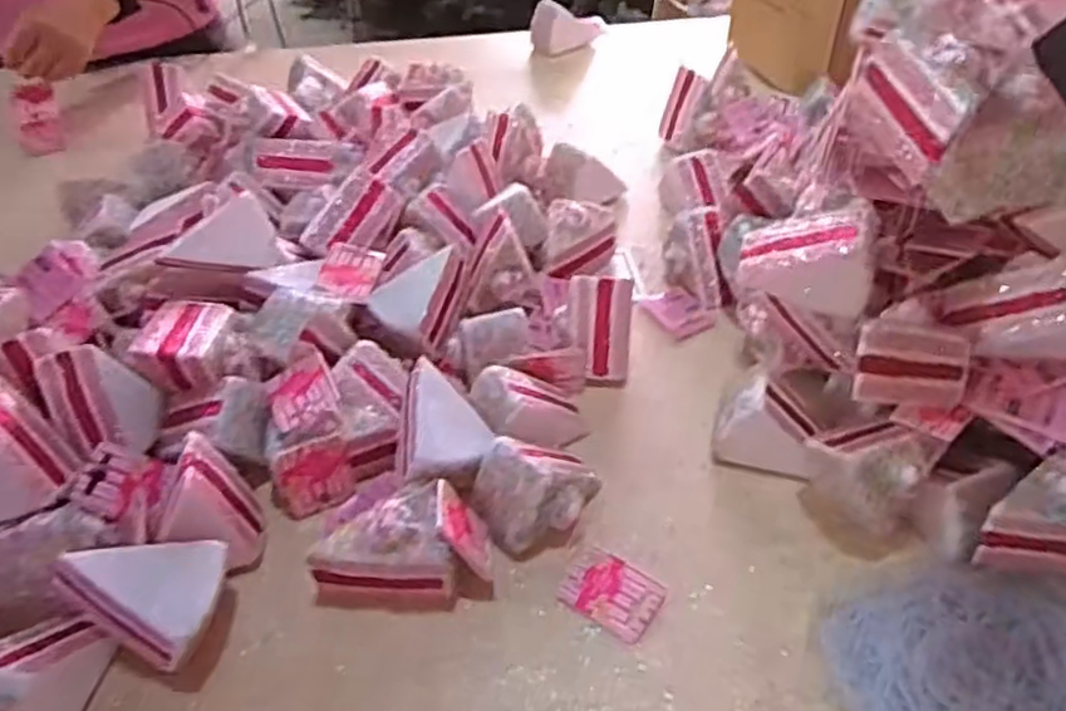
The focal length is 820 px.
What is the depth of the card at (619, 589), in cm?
53.3
